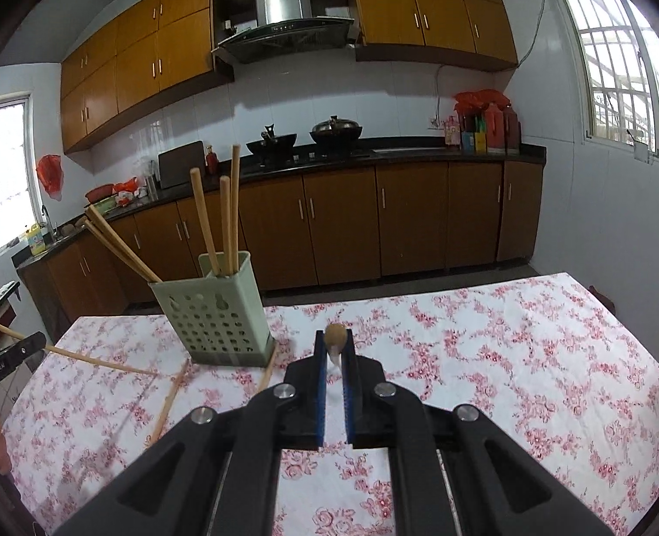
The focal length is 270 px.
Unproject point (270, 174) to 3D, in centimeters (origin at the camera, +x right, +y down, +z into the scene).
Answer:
(-30.7, -48.4, 129.9)

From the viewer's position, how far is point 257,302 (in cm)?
32.1

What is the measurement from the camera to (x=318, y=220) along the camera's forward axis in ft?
4.658

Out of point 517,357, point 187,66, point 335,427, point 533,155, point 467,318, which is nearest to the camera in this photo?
point 335,427

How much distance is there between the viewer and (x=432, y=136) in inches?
66.67

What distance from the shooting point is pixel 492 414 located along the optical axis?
0.214 m

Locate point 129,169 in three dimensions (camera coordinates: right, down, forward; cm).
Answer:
(-174.1, -86.6, 172.7)

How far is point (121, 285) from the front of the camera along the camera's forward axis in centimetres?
156.8

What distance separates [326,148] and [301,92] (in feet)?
1.777

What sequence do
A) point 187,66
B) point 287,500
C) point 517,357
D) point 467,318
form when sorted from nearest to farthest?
point 287,500 → point 517,357 → point 467,318 → point 187,66

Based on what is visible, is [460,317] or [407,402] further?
[460,317]

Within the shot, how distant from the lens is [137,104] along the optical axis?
120.2 centimetres

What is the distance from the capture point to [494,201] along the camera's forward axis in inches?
53.26

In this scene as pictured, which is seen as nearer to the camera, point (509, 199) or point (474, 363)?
point (474, 363)

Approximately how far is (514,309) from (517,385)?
16.2cm

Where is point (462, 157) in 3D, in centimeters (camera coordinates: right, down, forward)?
(72.9, -61.3, 125.5)

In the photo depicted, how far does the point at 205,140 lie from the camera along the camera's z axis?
66.40 inches

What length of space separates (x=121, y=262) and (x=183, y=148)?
964 mm

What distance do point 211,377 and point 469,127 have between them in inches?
80.78

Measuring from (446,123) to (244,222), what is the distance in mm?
1543

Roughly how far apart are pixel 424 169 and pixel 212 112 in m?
1.534

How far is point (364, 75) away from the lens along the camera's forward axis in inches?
59.57

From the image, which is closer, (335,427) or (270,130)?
(335,427)
